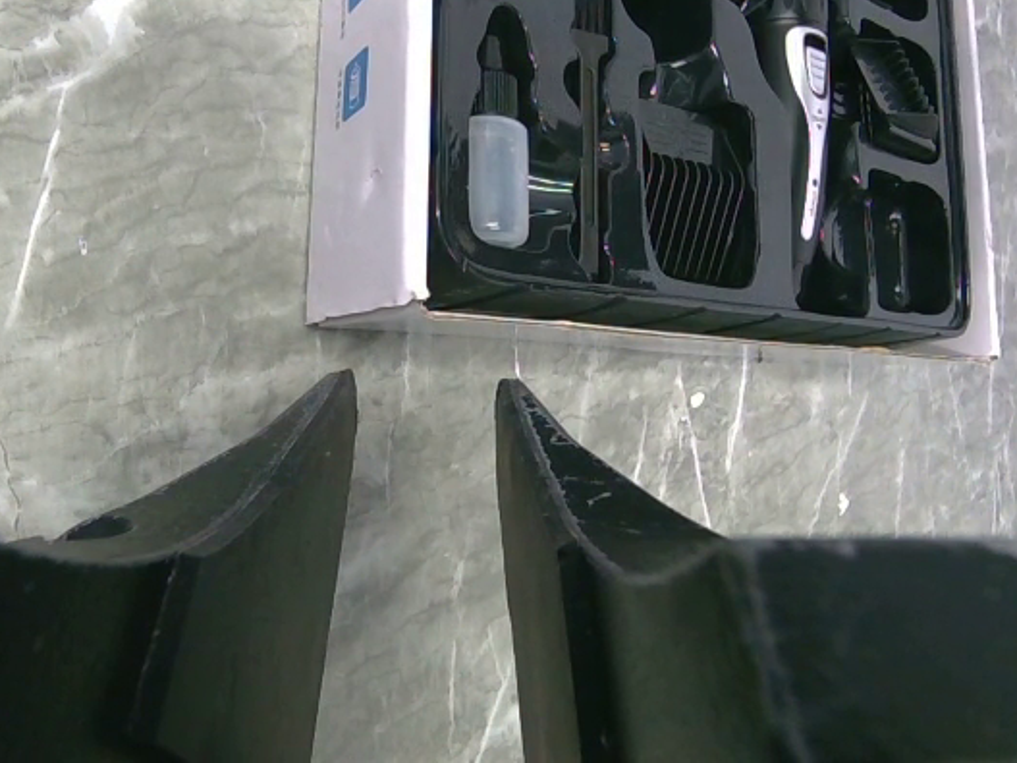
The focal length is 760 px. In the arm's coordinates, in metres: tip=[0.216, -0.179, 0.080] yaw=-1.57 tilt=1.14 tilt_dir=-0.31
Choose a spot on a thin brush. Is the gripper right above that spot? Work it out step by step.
Thin brush: at (591, 126)
Going straight down, the gripper lands at: (292, 402)
Gap right in the image ≈ 0.059 m
Gap up in the image ≈ 0.074 m
Image right, in the arm's axes = (cos(yaw), sin(yaw)) = (cos(-1.57), sin(-1.57)) = (0.001, -1.000)
Image up, in the arm's axes = (-sin(yaw), cos(yaw)) = (1.000, 0.001)
Move = gap right * image right + gap up * image up = 0.059 * (0.001, -1.000) + 0.074 * (1.000, 0.001) = (0.074, -0.059) m
New position = tip + move = (0.216, -0.179) + (0.074, -0.059) = (0.290, -0.238) m
Distance to move = sqrt(0.074^2 + (-0.059)^2) = 0.095 m
Lined up (within 0.02 m)? 0.095 >= 0.02, so no
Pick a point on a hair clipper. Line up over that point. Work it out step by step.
Hair clipper: at (797, 68)
Going straight down, the gripper lands at: (292, 402)
Gap right in the image ≈ 0.159 m
Gap up in the image ≈ 0.120 m
Image right, in the arm's axes = (cos(yaw), sin(yaw)) = (cos(-1.57), sin(-1.57)) = (0.001, -1.000)
Image up, in the arm's axes = (-sin(yaw), cos(yaw)) = (1.000, 0.001)
Move = gap right * image right + gap up * image up = 0.159 * (0.001, -1.000) + 0.120 * (1.000, 0.001) = (0.120, -0.159) m
New position = tip + move = (0.216, -0.179) + (0.120, -0.159) = (0.336, -0.338) m
Distance to move = sqrt(0.120^2 + (-0.159)^2) = 0.199 m
Already lined up (within 0.02 m)? 0.199 >= 0.02, so no
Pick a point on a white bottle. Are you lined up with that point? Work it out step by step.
White bottle: at (498, 180)
Going straight down, the gripper lands at: (292, 402)
Gap right in the image ≈ 0.028 m
Gap up in the image ≈ 0.053 m
Image right, in the arm's axes = (cos(yaw), sin(yaw)) = (cos(-1.57), sin(-1.57)) = (0.001, -1.000)
Image up, in the arm's axes = (-sin(yaw), cos(yaw)) = (1.000, 0.001)
Move = gap right * image right + gap up * image up = 0.028 * (0.001, -1.000) + 0.053 * (1.000, 0.001) = (0.053, -0.028) m
New position = tip + move = (0.216, -0.179) + (0.053, -0.028) = (0.269, -0.207) m
Distance to move = sqrt(0.053^2 + (-0.028)^2) = 0.060 m
Lined up (within 0.02 m)? 0.060 >= 0.02, so no
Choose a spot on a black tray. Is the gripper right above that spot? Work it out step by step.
Black tray: at (612, 294)
Going straight down, the gripper lands at: (292, 402)
Gap right in the image ≈ 0.060 m
Gap up in the image ≈ 0.027 m
Image right, in the arm's axes = (cos(yaw), sin(yaw)) = (cos(-1.57), sin(-1.57)) = (0.001, -1.000)
Image up, in the arm's axes = (-sin(yaw), cos(yaw)) = (1.000, 0.001)
Move = gap right * image right + gap up * image up = 0.060 * (0.001, -1.000) + 0.027 * (1.000, 0.001) = (0.027, -0.060) m
New position = tip + move = (0.216, -0.179) + (0.027, -0.060) = (0.243, -0.239) m
Distance to move = sqrt(0.027^2 + (-0.060)^2) = 0.066 m
Lined up (within 0.02 m)? 0.066 >= 0.02, so no
